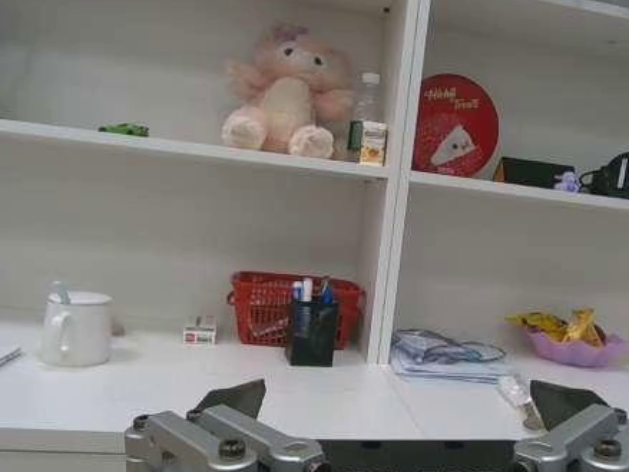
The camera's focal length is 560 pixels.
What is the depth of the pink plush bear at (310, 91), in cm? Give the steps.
True size ≈ 22.3 cm
Edge pixels: (232, 82), (353, 97)
Apparent size = √((353 − 232)² + (97 − 82)²) = 122 px
Distance = focal length × true size ÷ apparent size = 560 × 22.3 ÷ 122 = 102.4 cm
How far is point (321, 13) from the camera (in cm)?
114.2
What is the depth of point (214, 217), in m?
1.152
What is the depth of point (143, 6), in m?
1.086
